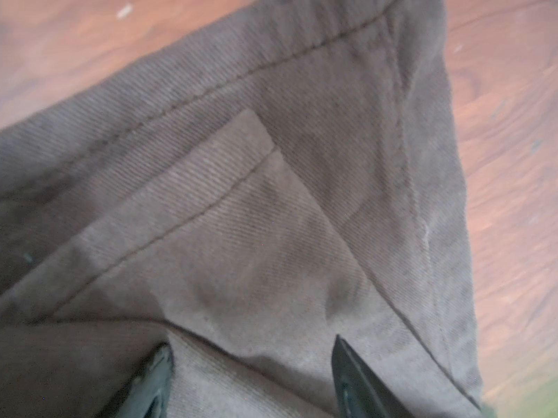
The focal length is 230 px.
Query: Depth of pixel (409, 323) minus depth of pixel (334, 295)?
Result: Approximately 1.0 inches
Query: Depth of pixel (325, 233) minus depth of pixel (131, 310)?
Result: Approximately 0.8 inches
Query: Depth of pixel (251, 337) minus depth of pixel (65, 151)?
Result: Approximately 1.5 inches
Query: From this vantage point, how far off is pixel (187, 281)?
Result: Approximately 3.2 inches
